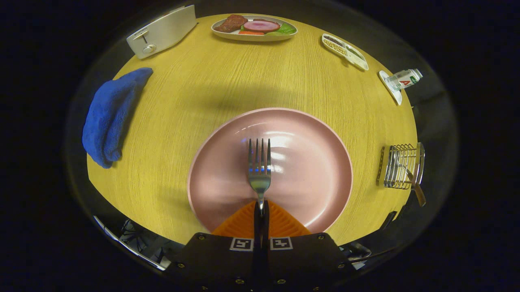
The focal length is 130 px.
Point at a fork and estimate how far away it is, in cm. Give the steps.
Pixel: (258, 173)
Opposite edges: (248, 177), (270, 177)
Apparent span = 270 - 248 = 22 px
Physical span: about 2.5 cm
Depth = focal length * physical span / apparent span = 130 * 2.5 / 22 = 14.8 cm
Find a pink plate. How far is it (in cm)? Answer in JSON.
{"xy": [309, 190], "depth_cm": 16.2}
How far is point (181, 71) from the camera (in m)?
0.148
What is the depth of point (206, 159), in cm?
13.1
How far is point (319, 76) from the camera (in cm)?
19.0
